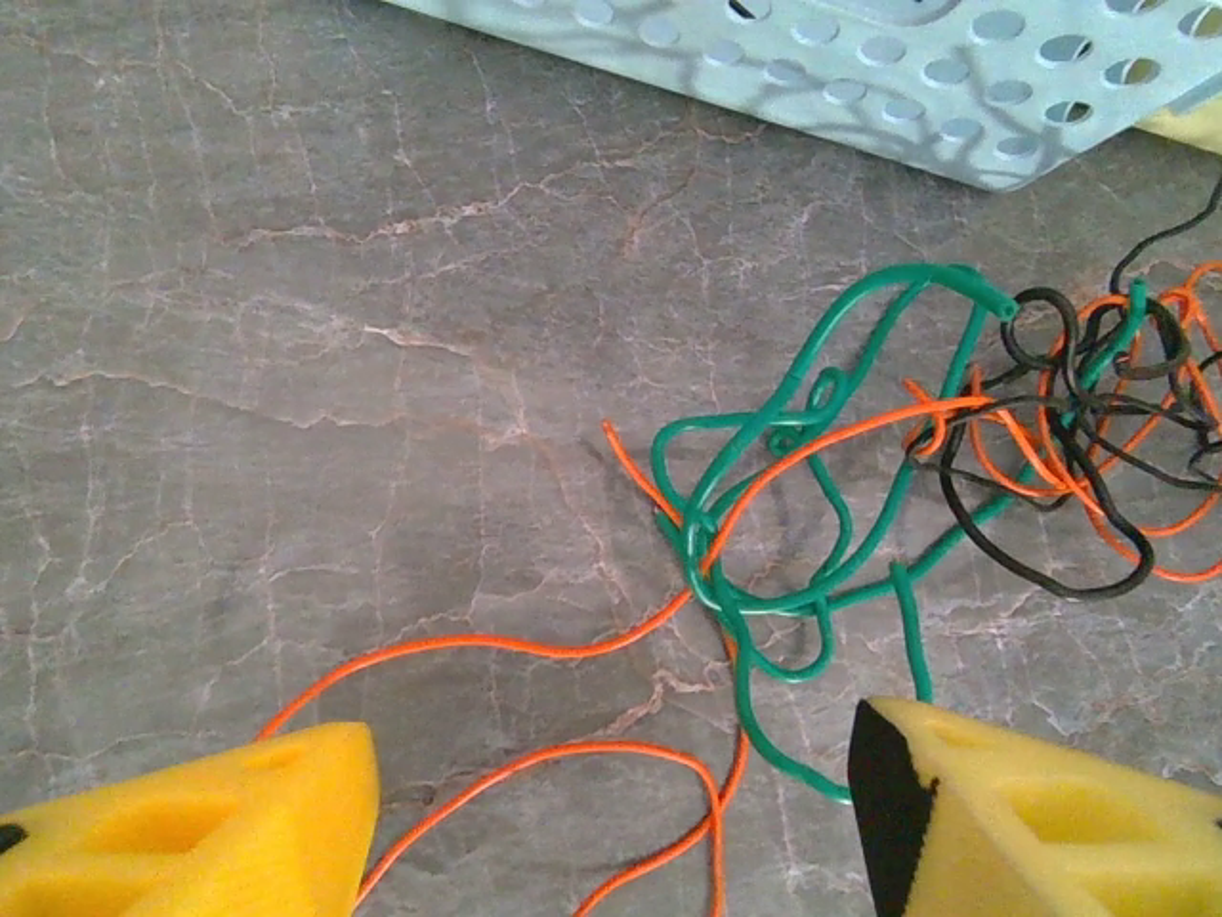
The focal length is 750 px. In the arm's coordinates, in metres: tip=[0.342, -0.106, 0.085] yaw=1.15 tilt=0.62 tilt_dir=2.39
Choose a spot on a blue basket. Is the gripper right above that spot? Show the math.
Blue basket: at (917, 77)
Going straight down, the gripper lands at: (540, 662)
Gap right in the image ~ 0.075 m
Gap up in the image ~ 0.121 m
Image right, in the arm's axes = (cos(yaw), sin(yaw)) = (cos(1.15), sin(1.15)) = (0.408, 0.913)
Image up, in the arm's axes = (-sin(yaw), cos(yaw)) = (-0.913, 0.408)
Move = gap right * image right + gap up * image up = 0.075 * (0.408, 0.913) + 0.121 * (-0.913, 0.408) = (-0.080, 0.118) m
Goal = tip + move = (0.342, -0.106) + (-0.080, 0.118) = (0.262, 0.012) m
Distance to move = sqrt((-0.080)**2 + 0.118**2) = 0.143 m
Lined up (within 0.02 m)? 0.143 >= 0.02, so no
